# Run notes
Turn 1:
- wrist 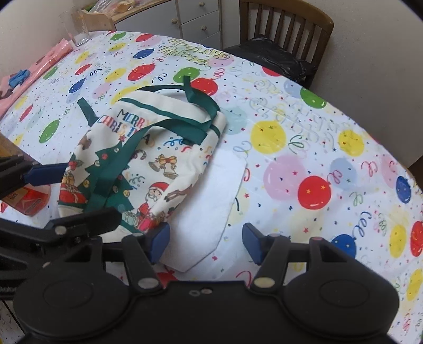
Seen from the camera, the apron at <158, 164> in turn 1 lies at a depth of 18.0 centimetres.
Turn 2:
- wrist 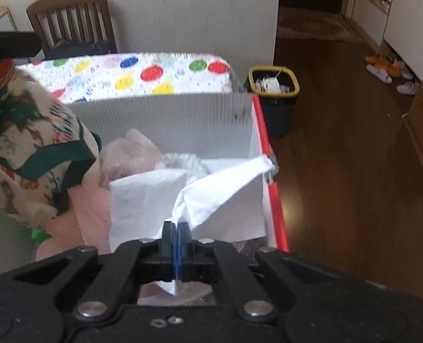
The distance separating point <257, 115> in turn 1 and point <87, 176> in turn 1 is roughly 19.5 centimetres.
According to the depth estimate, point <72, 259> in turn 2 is 7.7 centimetres from the camera.
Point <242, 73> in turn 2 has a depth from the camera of 135.4 centimetres.
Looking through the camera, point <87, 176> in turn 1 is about 15.6 centimetres away.
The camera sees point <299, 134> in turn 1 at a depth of 20.7 centimetres.
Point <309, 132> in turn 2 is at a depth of 140.8 centimetres.
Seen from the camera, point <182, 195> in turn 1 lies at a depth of 15.0 centimetres.
